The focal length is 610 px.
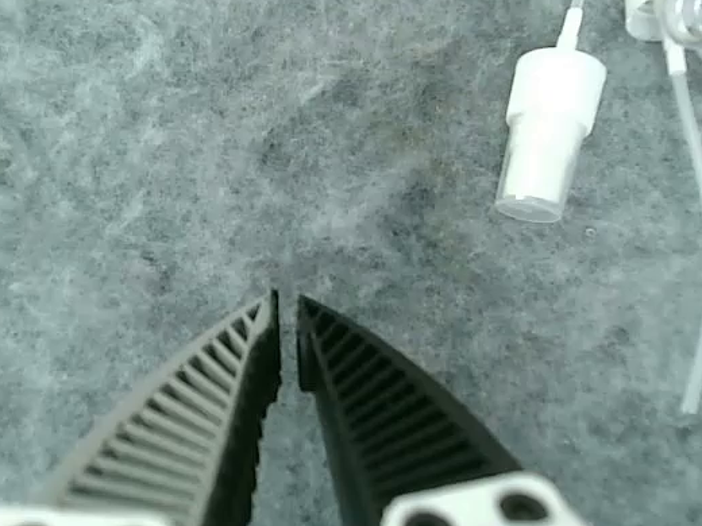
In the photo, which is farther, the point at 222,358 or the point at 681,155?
the point at 681,155

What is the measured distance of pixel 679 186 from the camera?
15.2cm

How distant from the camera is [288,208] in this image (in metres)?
0.146

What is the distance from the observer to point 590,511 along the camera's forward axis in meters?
0.138

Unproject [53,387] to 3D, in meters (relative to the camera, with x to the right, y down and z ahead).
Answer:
(-0.066, 0.028, 0.137)

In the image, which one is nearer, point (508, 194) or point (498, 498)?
point (498, 498)

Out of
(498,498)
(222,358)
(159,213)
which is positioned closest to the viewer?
(498,498)

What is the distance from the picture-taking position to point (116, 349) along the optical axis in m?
0.139

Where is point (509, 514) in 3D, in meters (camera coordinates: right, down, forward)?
(0.020, 0.032, 0.079)

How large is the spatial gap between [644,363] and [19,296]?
0.145 metres

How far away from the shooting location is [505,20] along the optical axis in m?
0.157

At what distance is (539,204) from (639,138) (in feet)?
0.110

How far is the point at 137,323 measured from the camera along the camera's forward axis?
0.140 metres

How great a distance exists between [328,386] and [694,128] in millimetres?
118

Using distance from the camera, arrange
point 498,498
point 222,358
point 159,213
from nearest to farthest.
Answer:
point 498,498, point 222,358, point 159,213

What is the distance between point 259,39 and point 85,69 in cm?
4.3

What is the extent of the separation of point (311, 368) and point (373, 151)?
0.190ft

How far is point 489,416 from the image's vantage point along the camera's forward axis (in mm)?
140

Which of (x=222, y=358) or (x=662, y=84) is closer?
(x=222, y=358)

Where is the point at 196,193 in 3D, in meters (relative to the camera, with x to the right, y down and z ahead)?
(-0.037, -0.017, 0.145)

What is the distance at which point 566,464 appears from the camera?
0.139 meters

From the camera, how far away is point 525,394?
0.464 feet

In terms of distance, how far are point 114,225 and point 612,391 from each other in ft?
0.401
